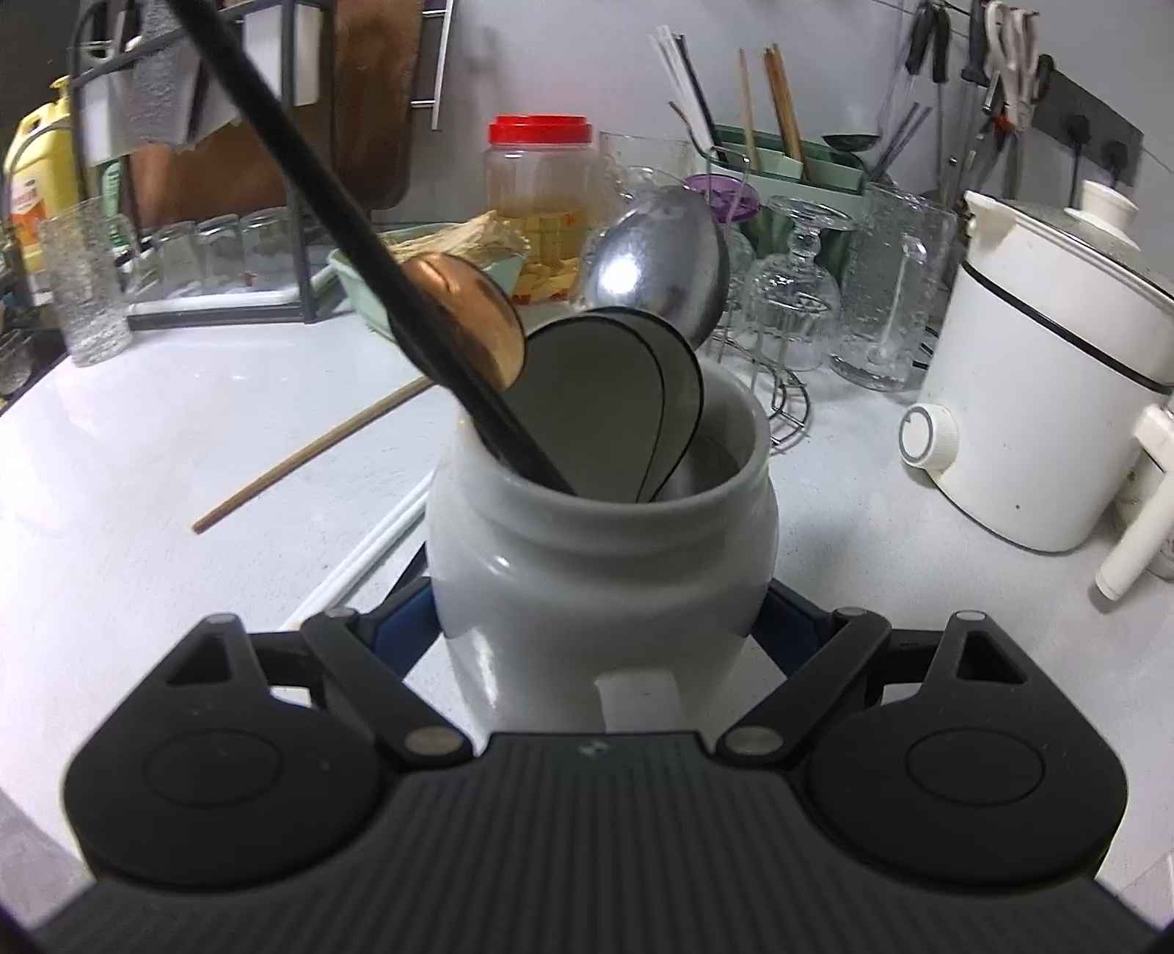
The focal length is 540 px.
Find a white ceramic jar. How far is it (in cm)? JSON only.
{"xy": [599, 566], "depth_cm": 8.0}
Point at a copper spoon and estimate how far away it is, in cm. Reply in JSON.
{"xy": [469, 323], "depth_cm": 8.3}
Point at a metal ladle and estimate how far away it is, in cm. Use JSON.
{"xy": [660, 259], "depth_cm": 13.0}
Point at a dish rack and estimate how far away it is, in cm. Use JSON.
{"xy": [213, 242], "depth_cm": 41.3}
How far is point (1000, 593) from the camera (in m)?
0.231
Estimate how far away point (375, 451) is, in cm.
29.3
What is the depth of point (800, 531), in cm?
26.6
